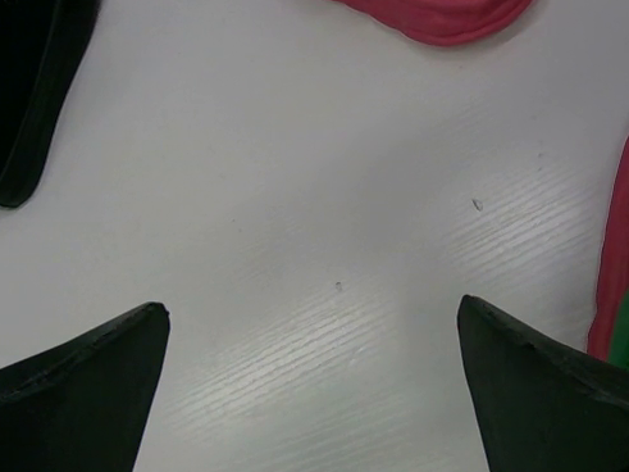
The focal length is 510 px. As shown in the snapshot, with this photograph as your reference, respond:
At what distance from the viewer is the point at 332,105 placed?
0.315m

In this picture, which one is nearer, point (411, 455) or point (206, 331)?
point (411, 455)

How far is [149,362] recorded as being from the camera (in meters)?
0.134

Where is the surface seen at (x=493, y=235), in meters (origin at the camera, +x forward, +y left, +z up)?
(0.271, -0.097, 0.000)

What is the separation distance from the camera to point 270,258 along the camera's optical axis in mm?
316

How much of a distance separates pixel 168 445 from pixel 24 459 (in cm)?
26.6

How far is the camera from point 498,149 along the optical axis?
0.905 ft

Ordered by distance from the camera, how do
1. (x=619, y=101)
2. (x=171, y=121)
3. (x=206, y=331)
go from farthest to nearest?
1. (x=171, y=121)
2. (x=206, y=331)
3. (x=619, y=101)

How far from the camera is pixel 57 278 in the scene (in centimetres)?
37.5

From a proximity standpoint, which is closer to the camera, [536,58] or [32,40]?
[536,58]

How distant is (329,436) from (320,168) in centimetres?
15.8

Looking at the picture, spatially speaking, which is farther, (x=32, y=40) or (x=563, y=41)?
(x=32, y=40)

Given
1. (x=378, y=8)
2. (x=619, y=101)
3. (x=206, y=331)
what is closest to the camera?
(x=619, y=101)

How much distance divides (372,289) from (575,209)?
0.116 metres

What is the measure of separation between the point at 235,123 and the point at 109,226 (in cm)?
11.8

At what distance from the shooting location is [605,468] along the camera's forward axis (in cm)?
6.8

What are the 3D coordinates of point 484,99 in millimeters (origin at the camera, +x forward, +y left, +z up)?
(282, -96, 77)

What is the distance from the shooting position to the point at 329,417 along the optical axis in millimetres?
288

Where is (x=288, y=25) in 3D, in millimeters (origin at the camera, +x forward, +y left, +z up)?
(334, 17, 138)

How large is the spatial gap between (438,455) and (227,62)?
0.915 ft

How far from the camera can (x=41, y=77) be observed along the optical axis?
368 millimetres

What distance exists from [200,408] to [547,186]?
0.798 ft

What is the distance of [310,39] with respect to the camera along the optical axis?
1.073 ft
